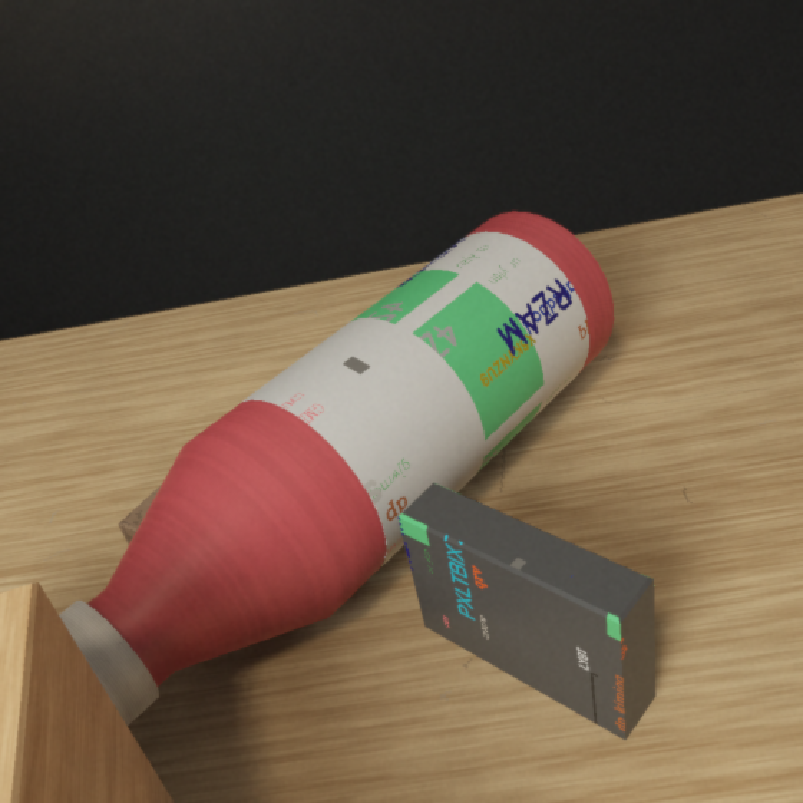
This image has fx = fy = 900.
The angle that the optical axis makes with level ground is 36°.
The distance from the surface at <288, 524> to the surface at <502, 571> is 2.0 in.
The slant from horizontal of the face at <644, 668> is 90°.
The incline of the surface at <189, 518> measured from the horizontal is 26°.
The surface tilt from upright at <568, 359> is 4°.
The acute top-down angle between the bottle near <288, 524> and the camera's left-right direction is 49°.
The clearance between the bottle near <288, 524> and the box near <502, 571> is 0.4 in.
